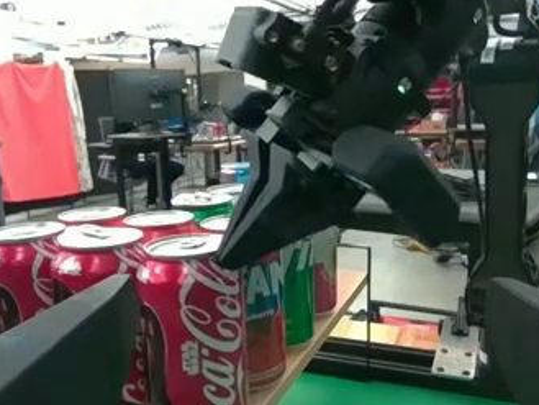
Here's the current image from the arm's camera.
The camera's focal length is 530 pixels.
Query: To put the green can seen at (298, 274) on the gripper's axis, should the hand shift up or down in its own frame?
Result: down
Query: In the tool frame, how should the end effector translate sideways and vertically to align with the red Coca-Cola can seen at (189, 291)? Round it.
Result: 5 cm left, 9 cm down
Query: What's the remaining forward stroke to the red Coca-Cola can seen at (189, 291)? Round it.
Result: 17 cm
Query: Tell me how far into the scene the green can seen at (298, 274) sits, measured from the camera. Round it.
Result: 43 cm
